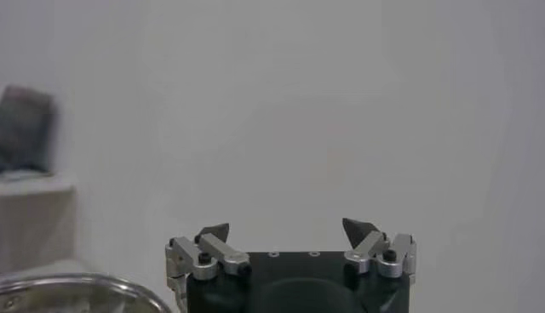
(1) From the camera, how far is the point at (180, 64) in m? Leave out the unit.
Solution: 0.635
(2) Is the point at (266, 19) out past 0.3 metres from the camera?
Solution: yes
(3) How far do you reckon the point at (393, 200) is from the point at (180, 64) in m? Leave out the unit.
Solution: 0.529
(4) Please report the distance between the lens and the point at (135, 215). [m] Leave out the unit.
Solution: 0.695
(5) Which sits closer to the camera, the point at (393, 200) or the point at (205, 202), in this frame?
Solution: point at (393, 200)
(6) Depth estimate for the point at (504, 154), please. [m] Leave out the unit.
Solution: 0.365
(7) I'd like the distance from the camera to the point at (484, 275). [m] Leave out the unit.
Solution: 0.363
